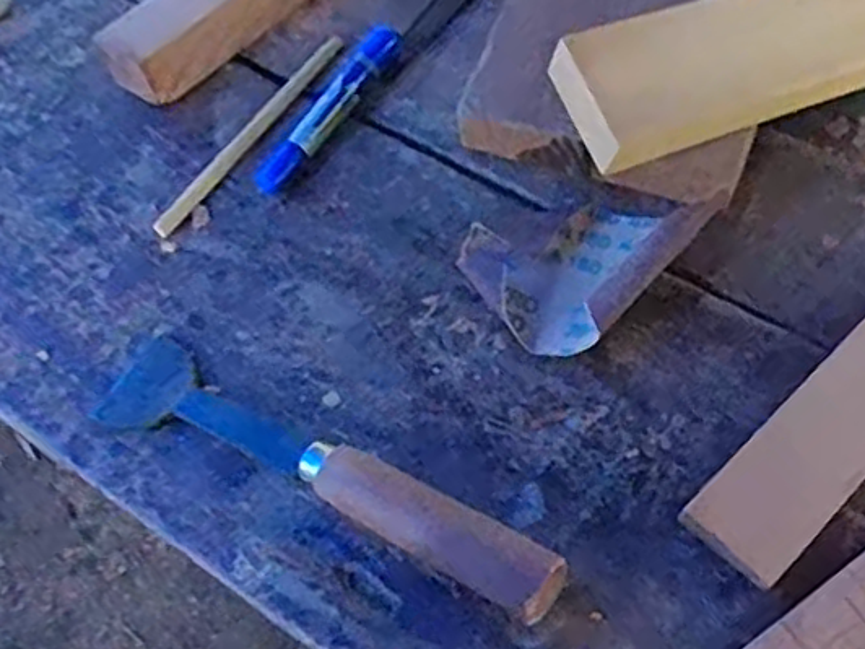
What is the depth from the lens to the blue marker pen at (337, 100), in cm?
56.5
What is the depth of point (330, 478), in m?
0.43
